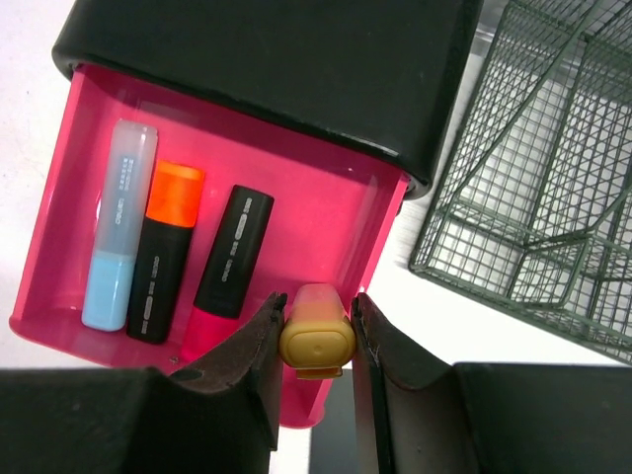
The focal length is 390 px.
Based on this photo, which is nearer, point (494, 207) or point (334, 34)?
point (334, 34)

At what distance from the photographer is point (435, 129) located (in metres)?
0.184

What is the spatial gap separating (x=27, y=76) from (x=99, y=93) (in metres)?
0.220

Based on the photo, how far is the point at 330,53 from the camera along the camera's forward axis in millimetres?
173

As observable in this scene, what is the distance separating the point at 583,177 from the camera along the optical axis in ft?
1.228

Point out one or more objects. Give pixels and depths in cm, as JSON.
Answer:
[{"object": "pink drawer", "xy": [331, 211], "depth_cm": 21.9}, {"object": "yellow highlighter", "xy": [316, 335], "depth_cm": 10.9}]

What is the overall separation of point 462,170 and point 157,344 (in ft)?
0.968

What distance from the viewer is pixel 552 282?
0.358 m

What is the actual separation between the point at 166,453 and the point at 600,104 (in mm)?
483

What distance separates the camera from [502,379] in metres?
0.033

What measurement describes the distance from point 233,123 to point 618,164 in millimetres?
380

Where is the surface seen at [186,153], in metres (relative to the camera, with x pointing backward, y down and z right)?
(-0.215, -0.048, -0.075)

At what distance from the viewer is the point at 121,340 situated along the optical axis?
0.214m

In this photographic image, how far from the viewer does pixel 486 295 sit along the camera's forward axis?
349 millimetres

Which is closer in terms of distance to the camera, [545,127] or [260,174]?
[260,174]

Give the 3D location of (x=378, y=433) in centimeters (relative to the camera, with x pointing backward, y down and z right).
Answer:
(-7.6, 3.8, 1.1)

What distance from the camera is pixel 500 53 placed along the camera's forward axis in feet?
1.256

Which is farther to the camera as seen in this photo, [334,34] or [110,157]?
[110,157]
